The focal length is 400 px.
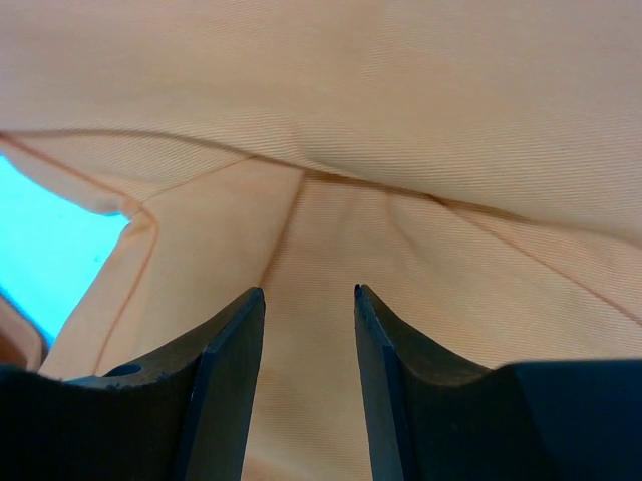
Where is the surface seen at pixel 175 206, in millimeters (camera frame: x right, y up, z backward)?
(-83, 21, -222)

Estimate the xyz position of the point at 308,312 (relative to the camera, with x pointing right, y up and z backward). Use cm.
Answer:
(-0.8, -3.7, -21.5)

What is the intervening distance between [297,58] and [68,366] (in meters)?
0.232

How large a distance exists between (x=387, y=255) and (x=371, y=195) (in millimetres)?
31

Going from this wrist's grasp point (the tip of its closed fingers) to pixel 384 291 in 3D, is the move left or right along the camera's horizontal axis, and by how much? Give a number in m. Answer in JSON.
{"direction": "right", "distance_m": 0.037}

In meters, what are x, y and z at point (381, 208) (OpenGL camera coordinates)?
(0.029, 0.017, -0.198)

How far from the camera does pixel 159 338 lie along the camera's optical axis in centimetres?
23.3

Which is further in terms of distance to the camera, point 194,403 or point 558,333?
point 558,333

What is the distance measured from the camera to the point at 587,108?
0.170 meters

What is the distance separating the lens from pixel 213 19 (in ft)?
0.660

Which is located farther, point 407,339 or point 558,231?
point 558,231

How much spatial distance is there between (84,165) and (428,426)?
243 millimetres

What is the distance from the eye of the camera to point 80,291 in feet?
0.815

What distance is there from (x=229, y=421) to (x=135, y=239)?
171 millimetres

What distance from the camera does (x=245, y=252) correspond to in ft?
0.716

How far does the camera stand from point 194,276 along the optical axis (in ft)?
0.746

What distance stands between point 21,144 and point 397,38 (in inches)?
9.03

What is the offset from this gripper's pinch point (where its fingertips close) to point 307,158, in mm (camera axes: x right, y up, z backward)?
(-2, 59, -40)

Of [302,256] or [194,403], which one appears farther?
[302,256]

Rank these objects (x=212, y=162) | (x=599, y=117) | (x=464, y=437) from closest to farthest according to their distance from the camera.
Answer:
(x=464, y=437), (x=599, y=117), (x=212, y=162)

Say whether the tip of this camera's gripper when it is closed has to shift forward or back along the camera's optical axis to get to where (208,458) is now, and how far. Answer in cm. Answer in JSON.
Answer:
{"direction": "back", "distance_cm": 7.4}

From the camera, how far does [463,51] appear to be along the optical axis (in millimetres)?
178

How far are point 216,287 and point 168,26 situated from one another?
142mm

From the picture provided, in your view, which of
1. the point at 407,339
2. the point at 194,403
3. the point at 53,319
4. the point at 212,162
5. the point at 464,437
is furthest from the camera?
the point at 53,319

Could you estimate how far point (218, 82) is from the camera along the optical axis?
205mm

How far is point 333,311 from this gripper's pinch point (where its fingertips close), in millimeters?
66

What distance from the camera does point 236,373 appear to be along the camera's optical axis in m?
0.098
